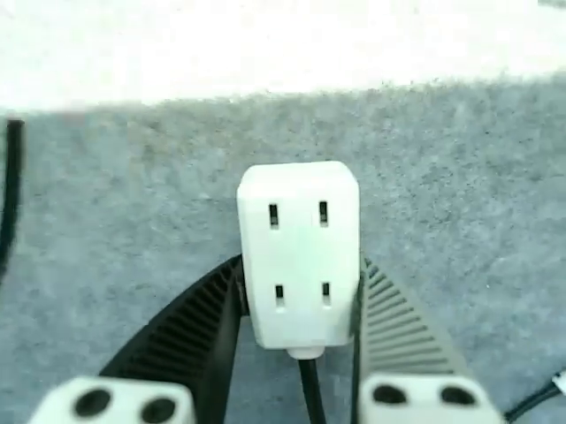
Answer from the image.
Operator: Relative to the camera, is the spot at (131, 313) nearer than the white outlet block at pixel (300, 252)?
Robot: Nope
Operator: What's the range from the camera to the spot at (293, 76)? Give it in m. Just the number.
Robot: 0.133
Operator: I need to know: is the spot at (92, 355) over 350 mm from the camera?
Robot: Nope
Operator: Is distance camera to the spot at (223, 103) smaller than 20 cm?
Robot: Yep
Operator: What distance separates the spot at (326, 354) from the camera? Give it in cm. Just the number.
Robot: 16.2
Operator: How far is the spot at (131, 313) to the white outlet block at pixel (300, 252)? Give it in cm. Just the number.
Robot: 8.4
